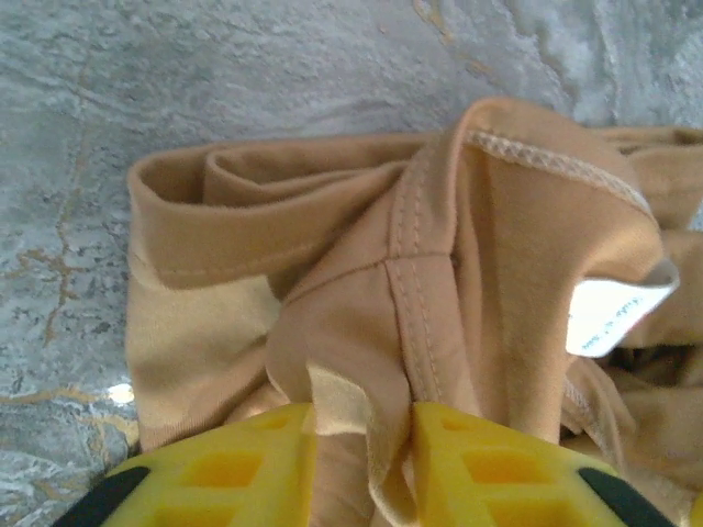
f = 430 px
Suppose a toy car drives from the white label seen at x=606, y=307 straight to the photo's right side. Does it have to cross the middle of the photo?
No
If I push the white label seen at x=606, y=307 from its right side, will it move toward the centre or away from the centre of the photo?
Toward the centre
